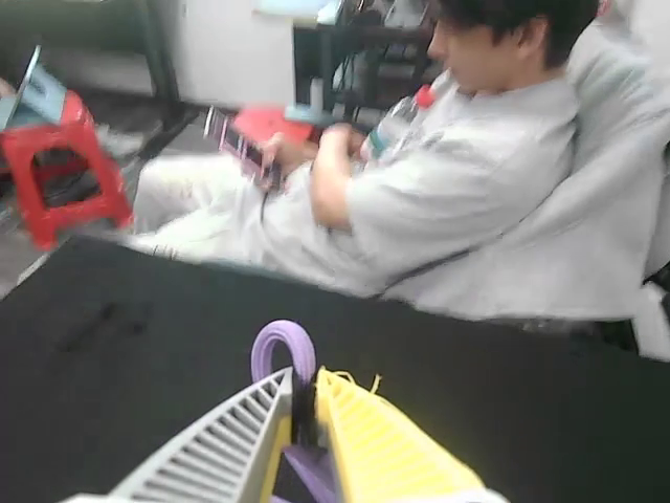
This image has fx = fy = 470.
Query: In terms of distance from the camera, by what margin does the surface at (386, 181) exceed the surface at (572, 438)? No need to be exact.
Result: Roughly 25 centimeters
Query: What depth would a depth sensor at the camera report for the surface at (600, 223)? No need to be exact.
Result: Roughly 57 centimeters
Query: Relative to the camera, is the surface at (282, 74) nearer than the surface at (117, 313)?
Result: No
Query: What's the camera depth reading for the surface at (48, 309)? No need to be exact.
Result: Roughly 51 centimeters
